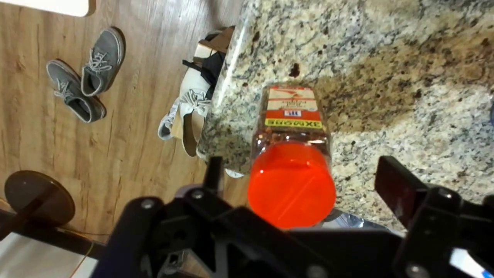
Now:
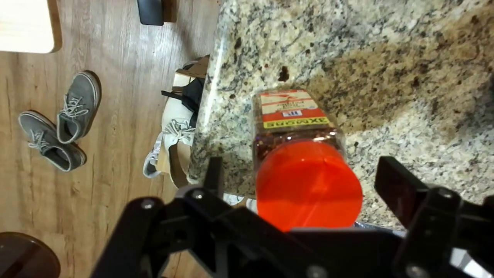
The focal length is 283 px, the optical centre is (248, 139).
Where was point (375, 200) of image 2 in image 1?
[363, 195]
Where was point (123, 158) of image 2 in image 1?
[140, 117]
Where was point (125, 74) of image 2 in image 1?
[150, 34]
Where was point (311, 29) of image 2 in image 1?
[326, 32]
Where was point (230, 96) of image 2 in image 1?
[243, 84]
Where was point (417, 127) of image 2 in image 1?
[413, 136]
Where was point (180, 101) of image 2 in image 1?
[199, 72]
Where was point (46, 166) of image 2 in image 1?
[68, 115]
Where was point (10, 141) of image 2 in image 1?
[38, 87]
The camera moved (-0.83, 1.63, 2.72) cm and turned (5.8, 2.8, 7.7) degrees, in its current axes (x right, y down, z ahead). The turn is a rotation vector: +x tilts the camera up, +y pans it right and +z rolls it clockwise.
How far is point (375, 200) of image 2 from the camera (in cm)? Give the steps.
In image 1: (363, 195)
Lens distortion: small
Without the rotation = (363, 195) rotated by (-5.8, -2.8, -7.7) degrees = (358, 209)
Shift in x = 358 - 375 = -17 px
Pixels from centre = 358 - 248 = 110 px
Depth = (focal length · move right - pixels from centre · move ahead) / shift = (283 · (-0.83) - 110 · 2.72) / (-17) = (-234.89 - 299.2) / (-17) = -534.09 / (-17) = 31.4 cm
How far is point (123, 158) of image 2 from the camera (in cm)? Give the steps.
In image 1: (140, 117)
Lens distortion: small
Without the rotation = (140, 117) rotated by (-5.8, -2.8, -7.7) degrees = (124, 161)
Shift in y = 161 - 158 = 3 px, too small to triangulate
Estimated depth ≈ 130.8 cm
